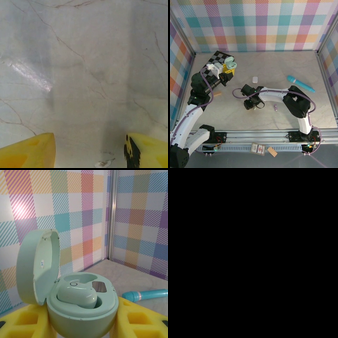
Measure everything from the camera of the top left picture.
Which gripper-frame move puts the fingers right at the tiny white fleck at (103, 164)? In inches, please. right by 0.3, down by 0.6, back by 0.1
